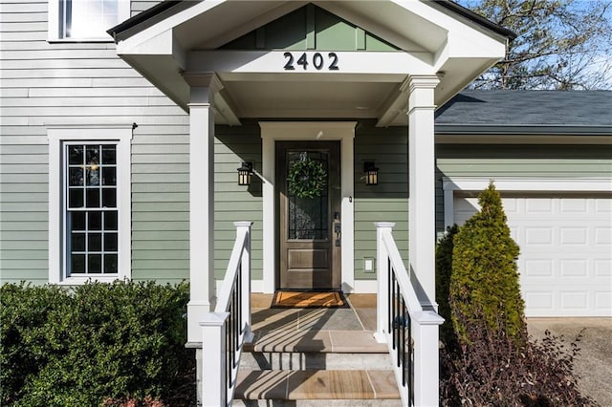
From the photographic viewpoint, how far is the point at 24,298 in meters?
3.12

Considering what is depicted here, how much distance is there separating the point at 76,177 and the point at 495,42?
5323 mm

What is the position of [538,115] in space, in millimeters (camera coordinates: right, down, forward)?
(3503, -1331, 5363)

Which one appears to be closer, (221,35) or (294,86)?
(221,35)

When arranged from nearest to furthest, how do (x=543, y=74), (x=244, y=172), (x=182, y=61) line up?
(x=182, y=61) < (x=244, y=172) < (x=543, y=74)

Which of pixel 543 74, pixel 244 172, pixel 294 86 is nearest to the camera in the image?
pixel 294 86

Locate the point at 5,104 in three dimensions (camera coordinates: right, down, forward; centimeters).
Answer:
(-427, -141, 507)

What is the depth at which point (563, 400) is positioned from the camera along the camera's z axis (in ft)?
8.57

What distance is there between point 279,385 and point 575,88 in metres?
14.2

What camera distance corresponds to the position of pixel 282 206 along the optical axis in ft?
16.6

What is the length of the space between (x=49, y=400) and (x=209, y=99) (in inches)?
109

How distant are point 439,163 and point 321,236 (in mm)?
2009

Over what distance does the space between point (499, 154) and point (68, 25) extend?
6.49 metres

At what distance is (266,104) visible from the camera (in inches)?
179

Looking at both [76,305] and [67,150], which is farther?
[67,150]

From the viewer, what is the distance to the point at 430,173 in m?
2.98

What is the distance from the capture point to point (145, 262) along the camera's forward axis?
509 cm

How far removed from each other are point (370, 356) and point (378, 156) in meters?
2.91

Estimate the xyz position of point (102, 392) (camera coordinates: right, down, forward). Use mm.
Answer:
(-1640, 1524, 2877)

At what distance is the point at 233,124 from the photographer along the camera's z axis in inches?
194

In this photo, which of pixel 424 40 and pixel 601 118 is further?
pixel 601 118

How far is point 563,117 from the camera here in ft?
17.3

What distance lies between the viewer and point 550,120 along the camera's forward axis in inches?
201
